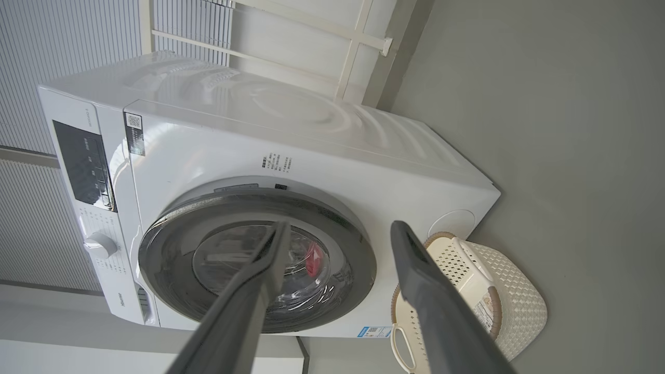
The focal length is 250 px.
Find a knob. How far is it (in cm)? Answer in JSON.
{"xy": [98, 245], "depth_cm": 49.2}
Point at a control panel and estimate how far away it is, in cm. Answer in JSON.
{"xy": [82, 160], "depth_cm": 40.8}
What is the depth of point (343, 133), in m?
0.555
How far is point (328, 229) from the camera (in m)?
0.474
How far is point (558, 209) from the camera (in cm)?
43.9
